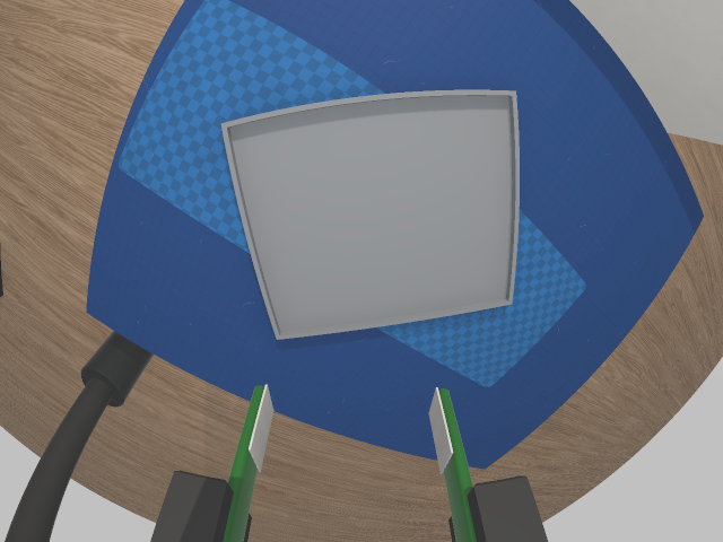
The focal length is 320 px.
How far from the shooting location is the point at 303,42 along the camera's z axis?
0.238m

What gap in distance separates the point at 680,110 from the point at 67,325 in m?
2.534

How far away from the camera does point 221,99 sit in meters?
0.254

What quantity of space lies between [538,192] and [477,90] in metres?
0.131

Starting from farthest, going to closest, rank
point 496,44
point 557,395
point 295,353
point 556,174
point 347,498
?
point 347,498 > point 557,395 > point 295,353 > point 556,174 > point 496,44

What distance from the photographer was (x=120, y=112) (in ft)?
2.921

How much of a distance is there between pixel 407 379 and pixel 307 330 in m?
0.153

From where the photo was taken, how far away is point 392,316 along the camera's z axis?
0.361 meters

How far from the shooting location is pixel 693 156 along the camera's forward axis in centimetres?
105.0

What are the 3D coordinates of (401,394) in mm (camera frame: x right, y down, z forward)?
(55, 170, 423)

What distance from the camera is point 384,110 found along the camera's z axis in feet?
0.877

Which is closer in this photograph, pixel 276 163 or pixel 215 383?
pixel 276 163

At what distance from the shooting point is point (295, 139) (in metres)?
0.274

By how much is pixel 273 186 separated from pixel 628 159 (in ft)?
1.388

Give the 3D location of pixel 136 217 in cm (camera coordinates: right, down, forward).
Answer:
(-24.8, -5.9, 29.5)

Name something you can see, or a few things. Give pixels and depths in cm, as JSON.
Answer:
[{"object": "tray", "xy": [380, 207], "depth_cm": 30.7}]

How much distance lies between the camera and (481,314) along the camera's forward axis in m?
0.372

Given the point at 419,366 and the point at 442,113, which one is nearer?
the point at 442,113
